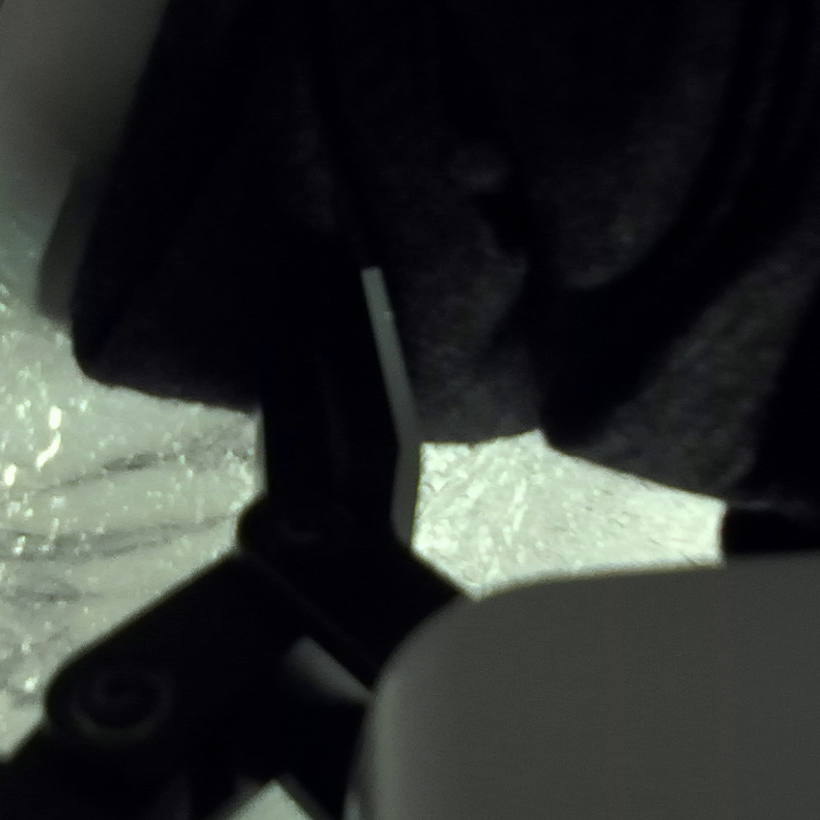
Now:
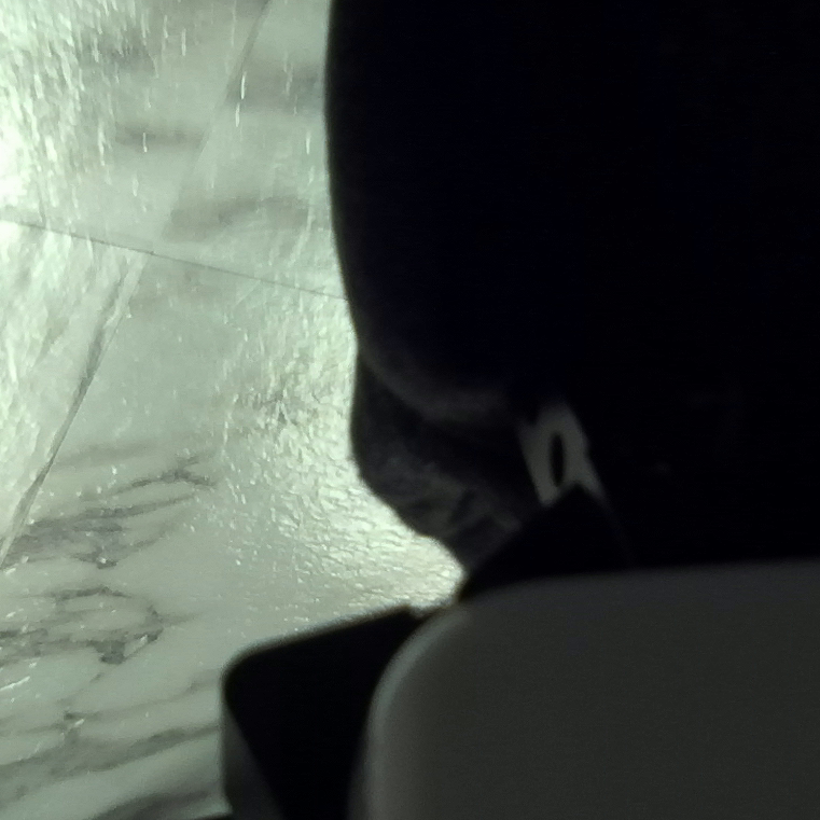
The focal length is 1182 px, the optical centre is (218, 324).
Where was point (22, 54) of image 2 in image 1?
out of view
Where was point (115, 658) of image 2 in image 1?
out of view
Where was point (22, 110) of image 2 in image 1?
out of view
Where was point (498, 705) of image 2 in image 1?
on the gripper
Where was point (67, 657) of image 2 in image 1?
out of view
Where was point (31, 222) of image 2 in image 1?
out of view
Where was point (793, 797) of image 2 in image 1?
on the gripper
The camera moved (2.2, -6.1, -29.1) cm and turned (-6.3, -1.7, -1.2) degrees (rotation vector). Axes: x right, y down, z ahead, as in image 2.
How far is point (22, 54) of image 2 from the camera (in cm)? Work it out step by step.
Match in image 1: out of view, so can't triangulate
Depth ≈ 33.4 cm
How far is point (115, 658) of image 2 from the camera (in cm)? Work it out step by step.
Match in image 1: out of view, so can't triangulate
Depth ≈ 51.3 cm
